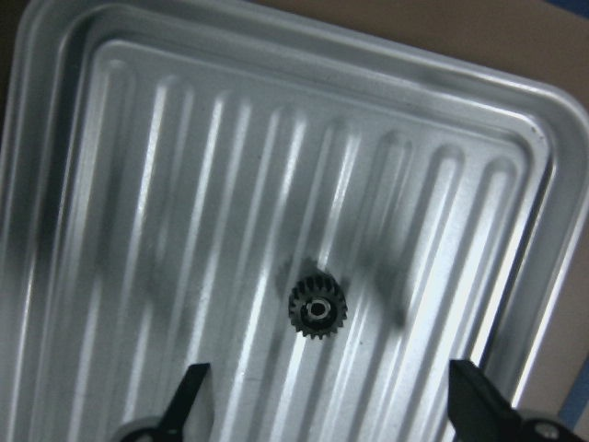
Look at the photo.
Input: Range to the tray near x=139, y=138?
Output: 15.3 cm
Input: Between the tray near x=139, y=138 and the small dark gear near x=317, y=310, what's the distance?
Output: 9.0 cm
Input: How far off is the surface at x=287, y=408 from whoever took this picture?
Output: 17.3 cm
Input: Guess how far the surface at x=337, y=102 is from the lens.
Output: 15.3 cm
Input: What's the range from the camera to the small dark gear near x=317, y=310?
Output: 15.7 cm
